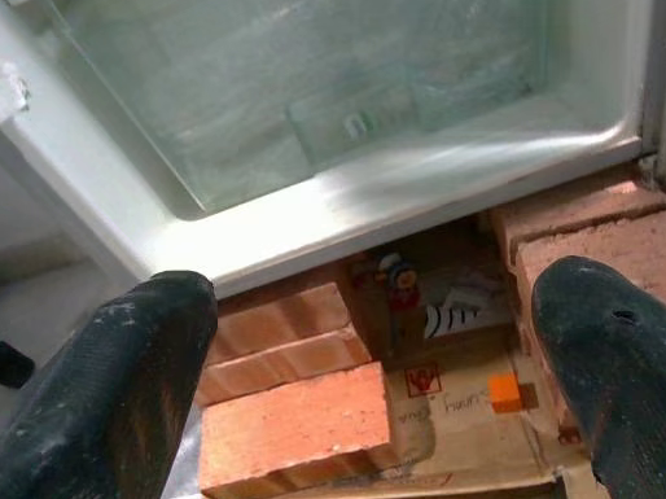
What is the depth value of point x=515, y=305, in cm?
Relative to the camera, point x=515, y=305 sits at a depth of 51.5 cm.
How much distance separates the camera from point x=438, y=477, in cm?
The camera is separated from point x=438, y=477 by 47.2 cm.
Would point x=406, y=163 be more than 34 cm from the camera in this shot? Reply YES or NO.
YES
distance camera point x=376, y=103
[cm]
Looking through the camera, point x=376, y=103 is about 44.9 cm away.
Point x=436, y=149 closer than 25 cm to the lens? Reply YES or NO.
NO
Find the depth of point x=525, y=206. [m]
In camera coordinates, point x=525, y=206 has a depth of 0.432 m.
